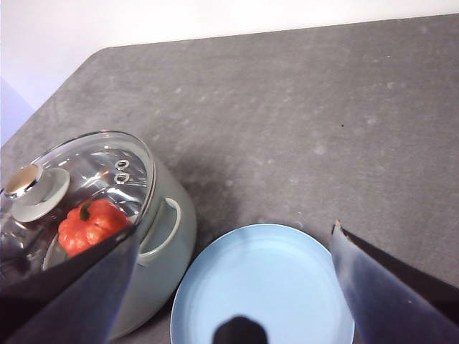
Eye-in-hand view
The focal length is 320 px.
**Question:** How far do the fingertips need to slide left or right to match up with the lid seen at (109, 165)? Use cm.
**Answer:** For the lid seen at (109, 165): 17.5cm to the left.

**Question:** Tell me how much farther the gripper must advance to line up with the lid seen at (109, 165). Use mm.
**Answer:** Roughly 311mm.

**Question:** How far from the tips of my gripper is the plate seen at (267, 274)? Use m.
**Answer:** The gap is 0.046m.

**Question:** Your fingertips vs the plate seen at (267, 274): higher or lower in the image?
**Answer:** In the image, the fingertips appear higher than the plate seen at (267, 274).

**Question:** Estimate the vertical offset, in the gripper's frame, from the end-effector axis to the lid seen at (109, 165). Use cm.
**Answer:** For the arm to point straight at the lid seen at (109, 165), its up/down shift in the gripper's own frame is 8.4cm down.

